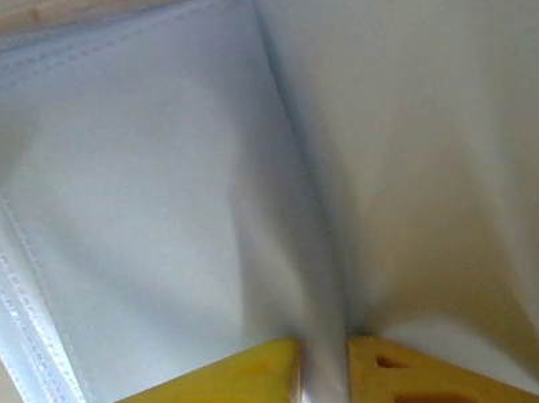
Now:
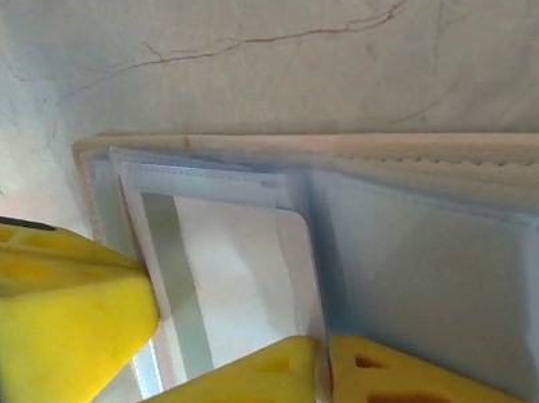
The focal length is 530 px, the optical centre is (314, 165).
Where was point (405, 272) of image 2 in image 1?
[399, 82]
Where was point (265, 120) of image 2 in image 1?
out of view
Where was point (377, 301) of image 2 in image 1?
[364, 136]
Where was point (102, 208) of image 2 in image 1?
out of view
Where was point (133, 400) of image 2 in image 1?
out of view
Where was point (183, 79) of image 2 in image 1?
out of view
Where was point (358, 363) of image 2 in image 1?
on the gripper
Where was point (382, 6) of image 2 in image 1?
out of view
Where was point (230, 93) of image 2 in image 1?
out of view
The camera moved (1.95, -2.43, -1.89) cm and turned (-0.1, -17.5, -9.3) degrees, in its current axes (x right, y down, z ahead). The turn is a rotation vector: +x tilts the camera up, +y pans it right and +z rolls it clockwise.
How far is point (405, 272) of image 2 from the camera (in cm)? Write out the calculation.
Match in image 1: (399, 82)
Lens distortion: small
Without the rotation = (399, 82) rotated by (0.1, 17.5, 9.3) degrees = (593, 103)
Shift in x = 593 − 405 = 188 px
Pixels from centre = 593 − 314 = 279 px
Depth = (focal length × move right − pixels from centre × move ahead) / shift = (530 × 1.95 − 279 × (-1.89)) / 188 = (1033.5 − (-527.31)) / 188 = 1560.81 / 188 = 8.3 cm
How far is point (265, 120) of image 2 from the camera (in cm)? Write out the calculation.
Match in image 1: out of view, so can't triangulate
Estimated depth ≈ 9.6 cm
